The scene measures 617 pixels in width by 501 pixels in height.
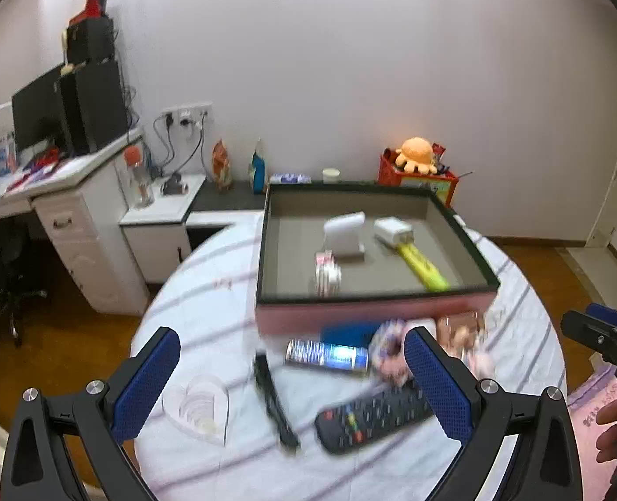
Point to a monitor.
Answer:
(42,120)

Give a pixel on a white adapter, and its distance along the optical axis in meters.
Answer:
(391, 231), 0.367 meters

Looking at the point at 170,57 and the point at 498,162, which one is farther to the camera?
the point at 498,162

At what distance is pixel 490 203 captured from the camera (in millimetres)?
1414

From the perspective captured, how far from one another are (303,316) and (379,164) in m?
1.164

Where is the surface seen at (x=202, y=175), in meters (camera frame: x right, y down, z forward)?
(-0.508, -0.365, 1.206)

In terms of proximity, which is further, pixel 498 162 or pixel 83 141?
pixel 498 162

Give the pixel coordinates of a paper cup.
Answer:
[331,176]

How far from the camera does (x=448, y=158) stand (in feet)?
4.038

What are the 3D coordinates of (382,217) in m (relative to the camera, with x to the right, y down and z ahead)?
(0.128, -0.056, 0.453)

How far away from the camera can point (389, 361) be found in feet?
0.757

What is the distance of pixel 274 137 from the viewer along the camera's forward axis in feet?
3.752

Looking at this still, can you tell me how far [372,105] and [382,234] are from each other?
938 millimetres

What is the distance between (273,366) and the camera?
0.244 m

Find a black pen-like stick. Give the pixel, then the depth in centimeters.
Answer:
(274,401), 20.4 centimeters

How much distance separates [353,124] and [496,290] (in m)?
1.057

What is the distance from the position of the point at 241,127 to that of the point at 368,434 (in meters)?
1.206

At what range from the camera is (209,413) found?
0.647 feet

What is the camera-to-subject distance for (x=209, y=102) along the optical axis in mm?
1007

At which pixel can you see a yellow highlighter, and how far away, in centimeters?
(424,265), 34.3 centimeters

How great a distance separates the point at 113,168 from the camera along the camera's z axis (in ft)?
2.741

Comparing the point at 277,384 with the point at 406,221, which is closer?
the point at 277,384

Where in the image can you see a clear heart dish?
(200,406)
